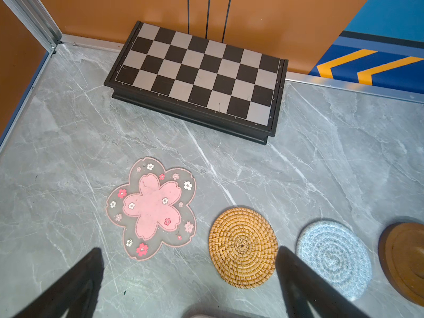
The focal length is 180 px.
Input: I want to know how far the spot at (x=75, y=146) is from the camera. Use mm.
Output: 304mm.
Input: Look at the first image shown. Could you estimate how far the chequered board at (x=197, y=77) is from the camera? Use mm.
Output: 329mm.
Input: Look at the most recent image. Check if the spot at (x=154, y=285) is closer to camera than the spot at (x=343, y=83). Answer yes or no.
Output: Yes.
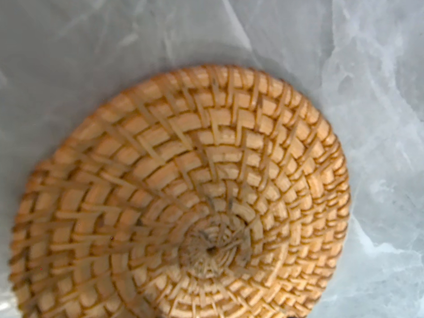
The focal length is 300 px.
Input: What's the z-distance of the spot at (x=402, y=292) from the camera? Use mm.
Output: 150mm.
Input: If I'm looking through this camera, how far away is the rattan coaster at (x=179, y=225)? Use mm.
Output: 89mm.
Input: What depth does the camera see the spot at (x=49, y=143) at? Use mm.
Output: 77mm.
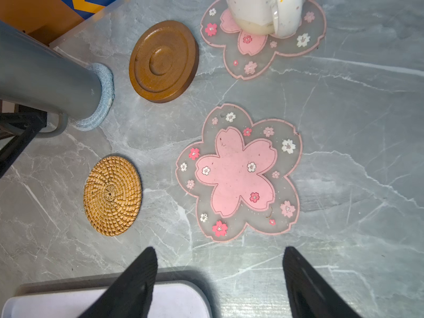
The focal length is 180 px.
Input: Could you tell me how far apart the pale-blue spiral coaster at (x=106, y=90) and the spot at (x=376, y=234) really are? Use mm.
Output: 385mm.
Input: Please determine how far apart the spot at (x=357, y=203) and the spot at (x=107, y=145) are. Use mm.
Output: 333mm.
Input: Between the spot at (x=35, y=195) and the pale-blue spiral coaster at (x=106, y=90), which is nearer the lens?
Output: The pale-blue spiral coaster at (x=106, y=90).
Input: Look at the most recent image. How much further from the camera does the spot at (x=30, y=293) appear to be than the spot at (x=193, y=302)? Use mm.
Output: 92mm.
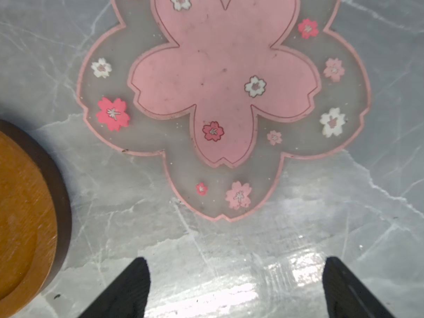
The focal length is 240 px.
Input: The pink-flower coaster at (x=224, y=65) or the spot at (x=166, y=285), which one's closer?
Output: The pink-flower coaster at (x=224, y=65).
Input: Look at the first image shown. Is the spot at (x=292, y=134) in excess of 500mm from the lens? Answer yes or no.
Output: No.
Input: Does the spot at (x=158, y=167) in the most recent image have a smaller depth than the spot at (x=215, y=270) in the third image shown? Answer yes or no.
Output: Yes.
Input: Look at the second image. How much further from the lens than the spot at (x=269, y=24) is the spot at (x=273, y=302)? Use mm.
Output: 22mm.
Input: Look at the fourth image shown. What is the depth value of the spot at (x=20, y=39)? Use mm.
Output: 134mm.
